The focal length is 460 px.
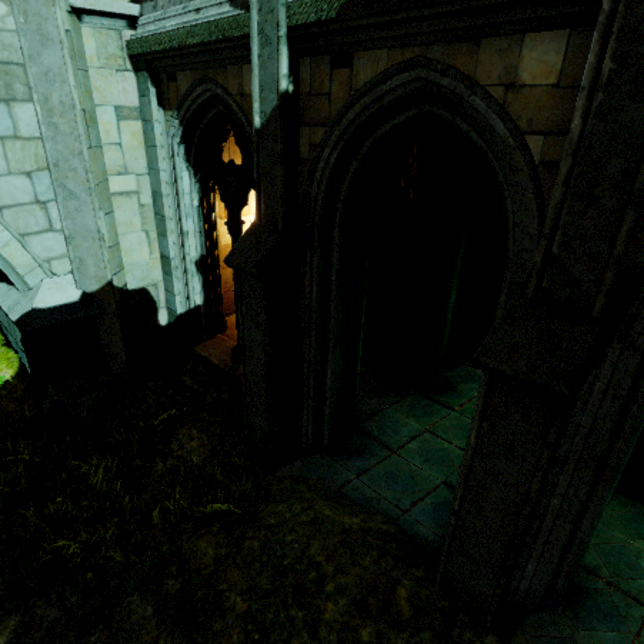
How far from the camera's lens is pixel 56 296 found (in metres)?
6.74

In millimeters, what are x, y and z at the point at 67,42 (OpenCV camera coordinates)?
(-3213, -3474, 5900)

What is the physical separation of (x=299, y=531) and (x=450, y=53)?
15.5 ft

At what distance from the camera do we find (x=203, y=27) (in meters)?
5.31

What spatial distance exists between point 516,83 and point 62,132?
559 centimetres

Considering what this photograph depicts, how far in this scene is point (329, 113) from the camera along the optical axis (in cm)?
464

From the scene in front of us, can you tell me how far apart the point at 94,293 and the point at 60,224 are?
1115 mm

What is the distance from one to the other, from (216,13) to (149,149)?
262 cm

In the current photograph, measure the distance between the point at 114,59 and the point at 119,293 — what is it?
3315 millimetres

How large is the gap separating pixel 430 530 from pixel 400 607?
1.24 m

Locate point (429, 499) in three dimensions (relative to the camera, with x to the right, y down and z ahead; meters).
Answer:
(1.37, 2.32, 5.81)

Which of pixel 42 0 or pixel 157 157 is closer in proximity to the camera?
pixel 42 0

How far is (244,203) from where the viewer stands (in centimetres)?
657

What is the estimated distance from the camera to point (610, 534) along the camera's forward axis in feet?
17.6

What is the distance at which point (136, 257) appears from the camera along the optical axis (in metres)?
7.60

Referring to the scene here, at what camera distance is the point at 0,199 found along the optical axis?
626 centimetres

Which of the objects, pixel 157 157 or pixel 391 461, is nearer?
pixel 391 461

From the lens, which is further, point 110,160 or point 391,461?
point 110,160

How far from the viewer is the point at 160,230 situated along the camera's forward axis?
25.0ft

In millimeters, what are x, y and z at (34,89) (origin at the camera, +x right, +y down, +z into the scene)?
(-3692, -2941, 5933)

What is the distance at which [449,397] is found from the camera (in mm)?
7986
